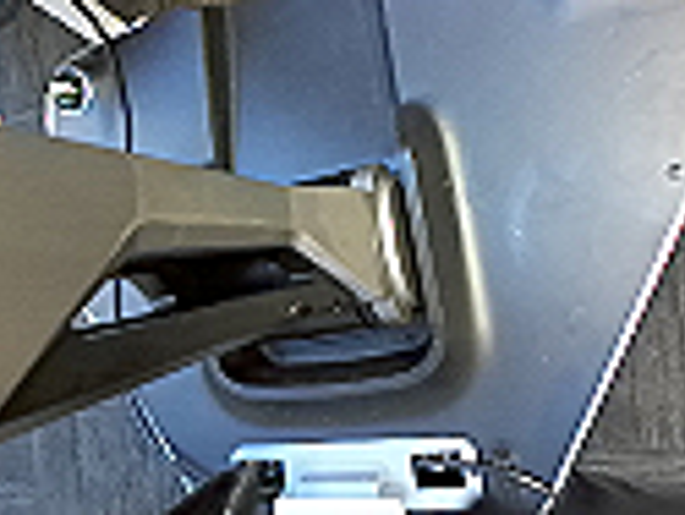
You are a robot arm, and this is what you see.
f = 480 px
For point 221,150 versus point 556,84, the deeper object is point 221,150.
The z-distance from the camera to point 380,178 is 362 millimeters.
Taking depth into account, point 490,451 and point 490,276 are 142 millimeters apart.
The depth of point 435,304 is 387 millimeters.
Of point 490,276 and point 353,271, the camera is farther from point 490,276.
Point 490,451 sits 387 millimeters from the camera.
